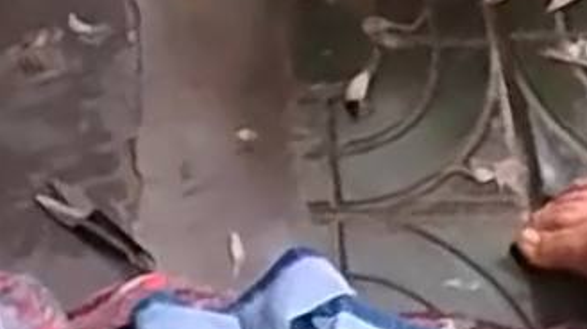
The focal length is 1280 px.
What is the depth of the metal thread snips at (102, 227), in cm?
92.1
